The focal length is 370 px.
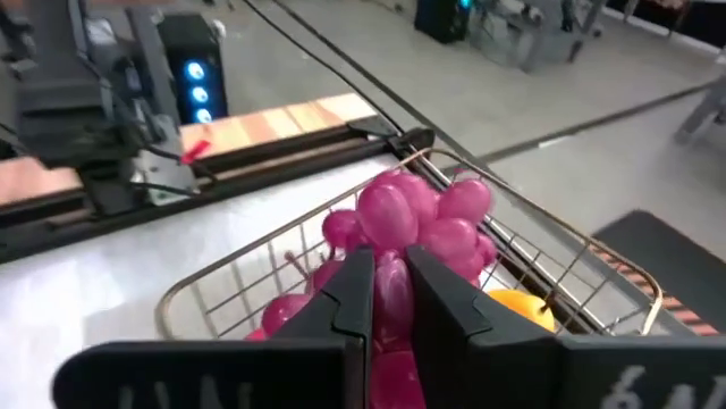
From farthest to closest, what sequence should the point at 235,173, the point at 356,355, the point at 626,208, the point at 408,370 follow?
the point at 626,208 → the point at 235,173 → the point at 408,370 → the point at 356,355

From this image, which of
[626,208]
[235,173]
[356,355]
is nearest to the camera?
[356,355]

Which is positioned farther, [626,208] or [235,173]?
[626,208]

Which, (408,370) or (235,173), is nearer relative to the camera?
(408,370)

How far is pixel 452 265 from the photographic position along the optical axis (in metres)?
0.104

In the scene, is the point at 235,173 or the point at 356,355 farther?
the point at 235,173

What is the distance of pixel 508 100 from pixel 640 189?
104.4cm

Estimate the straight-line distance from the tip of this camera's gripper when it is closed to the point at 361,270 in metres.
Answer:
0.026

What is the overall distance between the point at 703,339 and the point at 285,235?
408 millimetres

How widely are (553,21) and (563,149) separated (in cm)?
130.2

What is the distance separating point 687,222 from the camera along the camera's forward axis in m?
1.847

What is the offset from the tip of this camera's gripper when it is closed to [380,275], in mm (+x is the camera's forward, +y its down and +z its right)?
(-15, 0, -5)

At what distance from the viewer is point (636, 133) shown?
2481mm

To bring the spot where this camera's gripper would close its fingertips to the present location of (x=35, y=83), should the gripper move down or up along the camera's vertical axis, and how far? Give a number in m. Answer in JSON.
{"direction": "up", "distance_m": 0.119}

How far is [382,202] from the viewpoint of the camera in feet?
0.354

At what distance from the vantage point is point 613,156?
225.8cm

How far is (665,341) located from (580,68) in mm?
3917

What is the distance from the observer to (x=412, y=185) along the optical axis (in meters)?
0.111

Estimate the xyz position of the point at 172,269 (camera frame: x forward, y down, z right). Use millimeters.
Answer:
(378, 71, -193)

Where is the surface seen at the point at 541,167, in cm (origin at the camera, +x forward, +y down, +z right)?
(211.4, -19.2, 104.8)

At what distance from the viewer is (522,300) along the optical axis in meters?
0.298

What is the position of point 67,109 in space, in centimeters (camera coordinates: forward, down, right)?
(31.7, -7.9, -25.5)

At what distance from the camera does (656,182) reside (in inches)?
82.10

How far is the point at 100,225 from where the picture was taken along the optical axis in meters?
0.392

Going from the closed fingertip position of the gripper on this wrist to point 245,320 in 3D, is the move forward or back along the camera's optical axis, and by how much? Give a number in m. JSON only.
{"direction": "forward", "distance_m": 0.215}

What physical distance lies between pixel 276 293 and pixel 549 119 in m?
2.645

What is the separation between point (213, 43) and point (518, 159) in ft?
5.705
